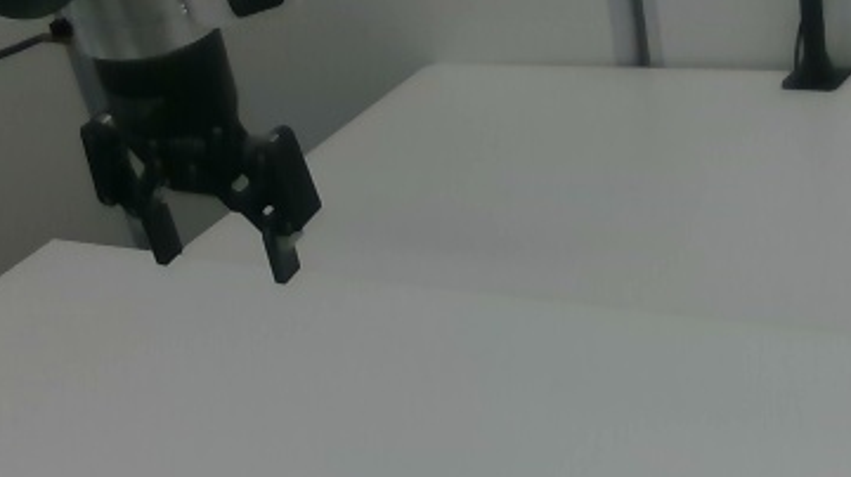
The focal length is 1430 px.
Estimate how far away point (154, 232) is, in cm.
93.1
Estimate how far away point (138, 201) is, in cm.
91.3
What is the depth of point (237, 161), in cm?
86.0
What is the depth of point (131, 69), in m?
0.817
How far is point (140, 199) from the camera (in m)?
0.911
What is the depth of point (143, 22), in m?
0.784
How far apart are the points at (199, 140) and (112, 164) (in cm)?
8.2
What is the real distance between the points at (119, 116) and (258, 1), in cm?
10.8
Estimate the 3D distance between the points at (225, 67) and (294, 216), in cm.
9.5
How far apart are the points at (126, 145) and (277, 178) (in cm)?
11.8
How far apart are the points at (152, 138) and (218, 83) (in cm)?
5.0
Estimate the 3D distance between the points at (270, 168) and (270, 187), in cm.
1.4
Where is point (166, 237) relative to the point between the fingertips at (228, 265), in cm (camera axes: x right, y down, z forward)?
-4.2, -1.9, 0.6
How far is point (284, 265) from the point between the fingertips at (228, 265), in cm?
5.3
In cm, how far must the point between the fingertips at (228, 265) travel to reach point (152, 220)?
5.6
